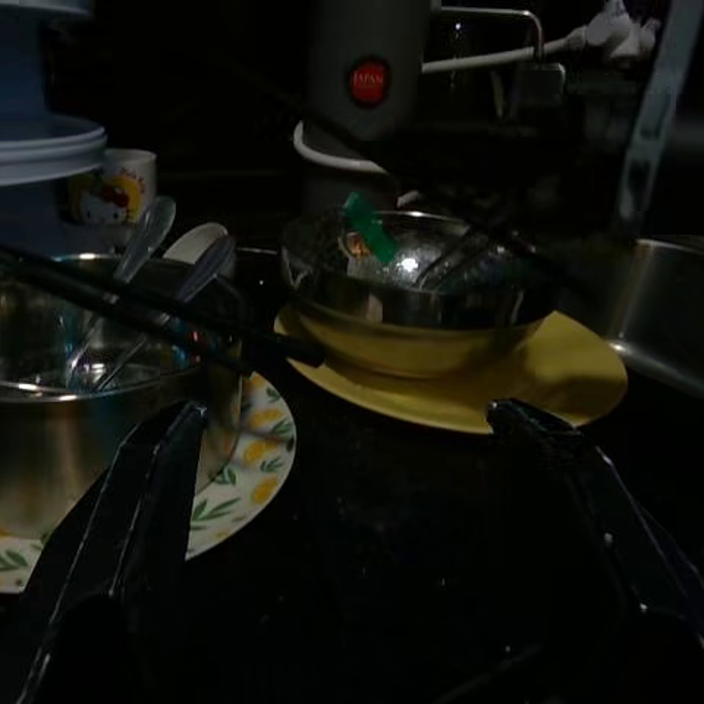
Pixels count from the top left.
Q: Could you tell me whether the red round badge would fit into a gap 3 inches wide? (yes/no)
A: yes
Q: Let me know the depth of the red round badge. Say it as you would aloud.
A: twenty-three inches
